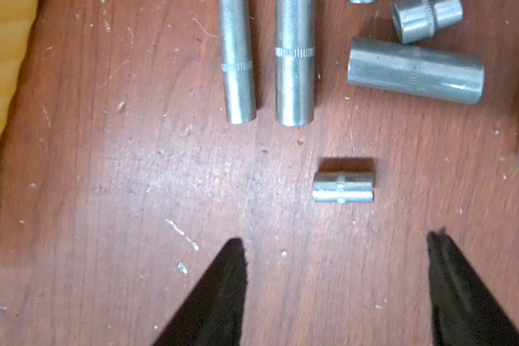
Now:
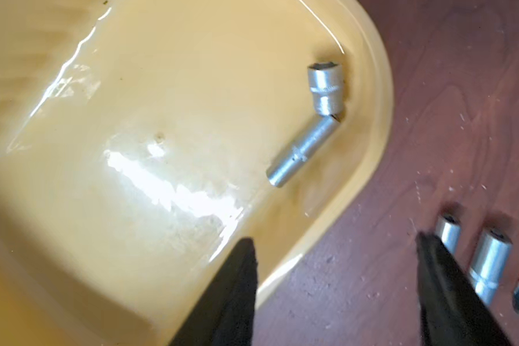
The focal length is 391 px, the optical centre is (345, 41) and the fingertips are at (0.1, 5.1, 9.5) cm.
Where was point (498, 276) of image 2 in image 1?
[307, 37]
